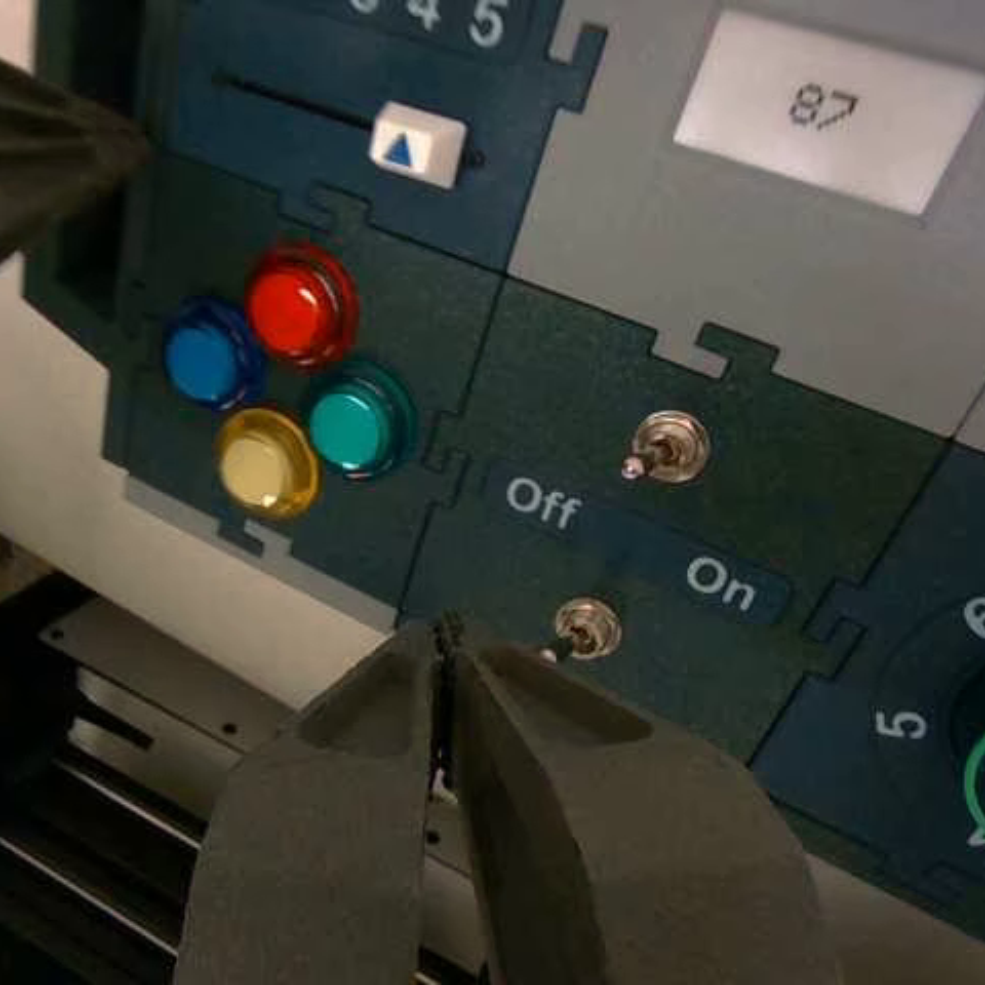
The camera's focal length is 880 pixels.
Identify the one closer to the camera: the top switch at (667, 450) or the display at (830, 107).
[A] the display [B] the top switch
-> A
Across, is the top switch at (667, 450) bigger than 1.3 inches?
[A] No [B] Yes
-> A
